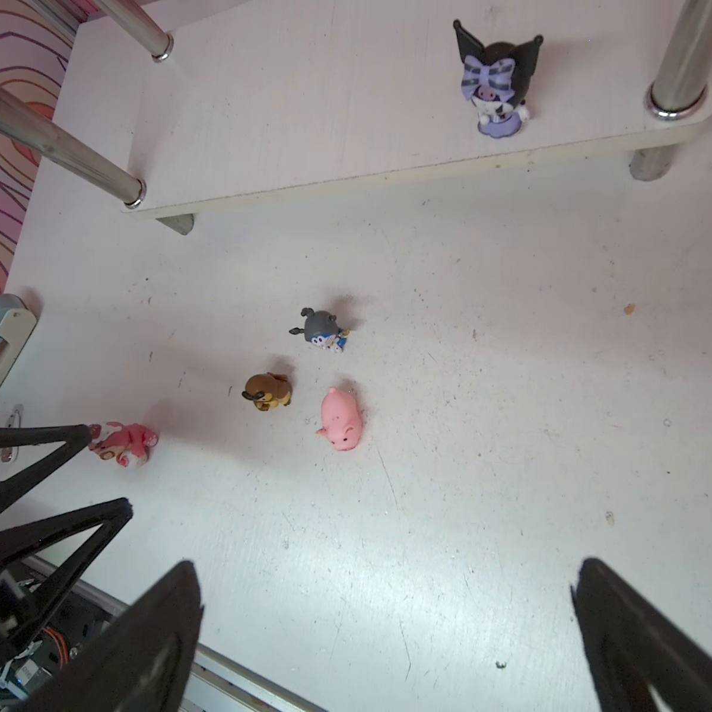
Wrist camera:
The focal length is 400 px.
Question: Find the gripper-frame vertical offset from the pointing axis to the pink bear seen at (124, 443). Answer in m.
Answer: down by 0.165

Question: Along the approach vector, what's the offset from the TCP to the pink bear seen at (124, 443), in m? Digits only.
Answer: 0.257

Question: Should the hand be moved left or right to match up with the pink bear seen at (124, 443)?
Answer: left

